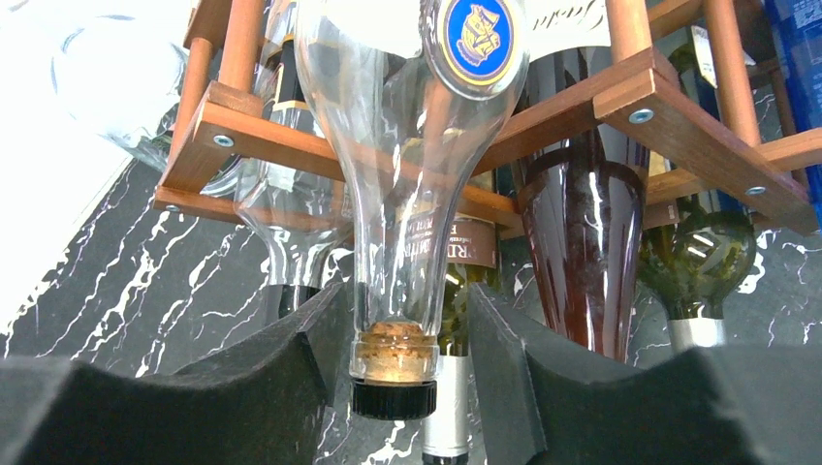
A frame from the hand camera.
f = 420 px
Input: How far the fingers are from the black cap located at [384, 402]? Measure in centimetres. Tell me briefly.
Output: About 3.9 cm from the black cap located at [384, 402].
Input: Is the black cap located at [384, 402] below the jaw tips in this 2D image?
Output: Yes.
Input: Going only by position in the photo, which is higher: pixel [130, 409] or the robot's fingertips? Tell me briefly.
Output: In the photo, the robot's fingertips appear higher than pixel [130, 409].
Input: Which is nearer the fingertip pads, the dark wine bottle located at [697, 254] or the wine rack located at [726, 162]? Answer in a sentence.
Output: Closer one's the wine rack.
